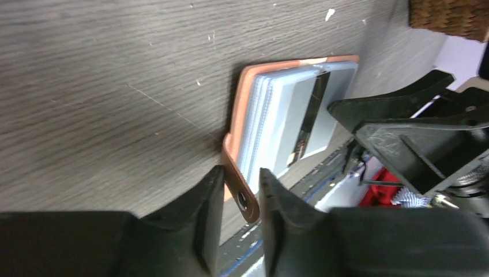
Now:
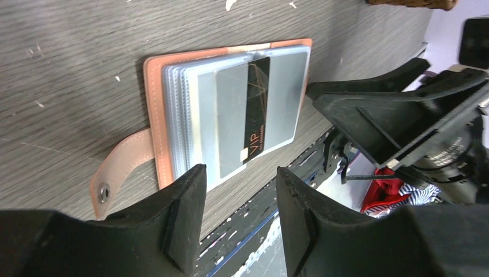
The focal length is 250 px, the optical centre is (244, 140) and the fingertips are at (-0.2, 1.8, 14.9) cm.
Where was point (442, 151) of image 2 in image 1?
[471, 172]
